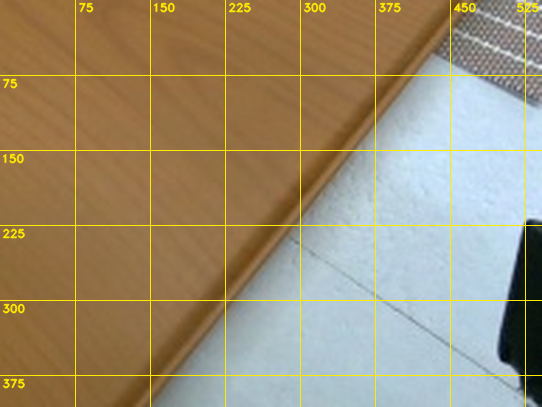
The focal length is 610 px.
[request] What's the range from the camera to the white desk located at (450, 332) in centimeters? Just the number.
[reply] 18.6
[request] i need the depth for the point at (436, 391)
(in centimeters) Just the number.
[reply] 17.8
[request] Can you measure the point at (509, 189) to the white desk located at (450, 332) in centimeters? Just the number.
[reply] 5.2
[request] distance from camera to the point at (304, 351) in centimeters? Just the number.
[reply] 17.8
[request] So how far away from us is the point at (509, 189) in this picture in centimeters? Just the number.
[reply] 20.9
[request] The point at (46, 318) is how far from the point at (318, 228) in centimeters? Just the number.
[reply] 8.7
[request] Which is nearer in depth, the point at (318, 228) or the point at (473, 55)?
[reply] point at (318, 228)
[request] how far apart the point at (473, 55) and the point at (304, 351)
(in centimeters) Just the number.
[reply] 12.4
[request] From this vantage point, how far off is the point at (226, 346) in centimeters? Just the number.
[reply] 17.6
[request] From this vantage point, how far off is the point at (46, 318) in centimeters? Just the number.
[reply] 16.9
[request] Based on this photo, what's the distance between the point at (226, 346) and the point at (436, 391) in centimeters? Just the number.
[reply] 5.8
